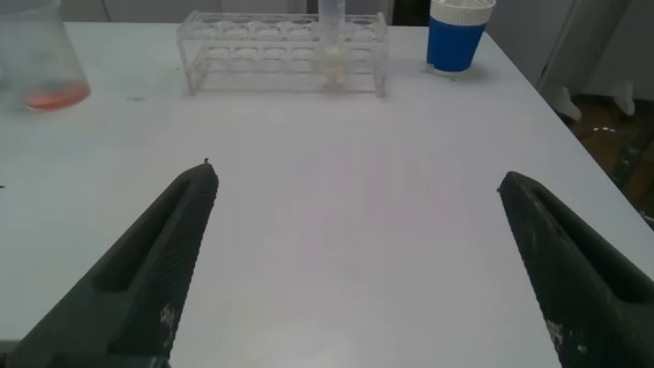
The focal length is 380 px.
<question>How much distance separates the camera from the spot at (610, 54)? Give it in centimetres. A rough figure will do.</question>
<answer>168 centimetres</answer>
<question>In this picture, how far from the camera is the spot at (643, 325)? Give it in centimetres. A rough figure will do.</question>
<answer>7 centimetres</answer>
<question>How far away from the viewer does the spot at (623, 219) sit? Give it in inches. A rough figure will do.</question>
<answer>12 inches</answer>
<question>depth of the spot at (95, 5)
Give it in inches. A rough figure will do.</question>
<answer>51 inches</answer>
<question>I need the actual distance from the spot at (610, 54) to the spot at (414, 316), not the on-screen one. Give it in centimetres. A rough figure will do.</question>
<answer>201 centimetres</answer>
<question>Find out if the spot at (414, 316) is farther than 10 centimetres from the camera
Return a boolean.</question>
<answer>True</answer>
